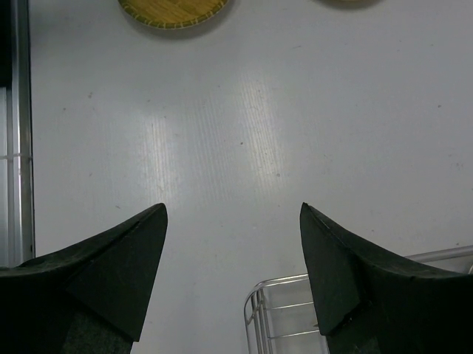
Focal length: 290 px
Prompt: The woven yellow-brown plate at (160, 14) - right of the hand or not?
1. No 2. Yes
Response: 1

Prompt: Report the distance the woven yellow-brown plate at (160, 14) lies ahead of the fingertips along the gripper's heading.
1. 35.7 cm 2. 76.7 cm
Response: 1

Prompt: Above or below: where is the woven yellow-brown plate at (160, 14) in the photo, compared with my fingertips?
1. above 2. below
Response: 1

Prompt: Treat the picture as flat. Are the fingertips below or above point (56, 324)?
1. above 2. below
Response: 1

